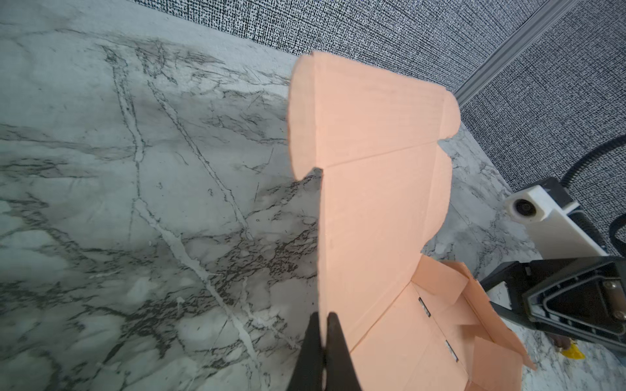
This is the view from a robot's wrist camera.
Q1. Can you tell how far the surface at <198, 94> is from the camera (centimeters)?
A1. 22.5 cm.

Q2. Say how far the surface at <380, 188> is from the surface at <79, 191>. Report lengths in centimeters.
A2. 18.9 cm.

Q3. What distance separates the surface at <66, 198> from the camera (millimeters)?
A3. 136 mm.

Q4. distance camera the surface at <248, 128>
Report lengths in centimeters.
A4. 23.6 cm.

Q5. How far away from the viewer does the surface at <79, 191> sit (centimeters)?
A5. 14.1 cm.

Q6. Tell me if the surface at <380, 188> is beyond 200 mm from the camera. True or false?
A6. False.

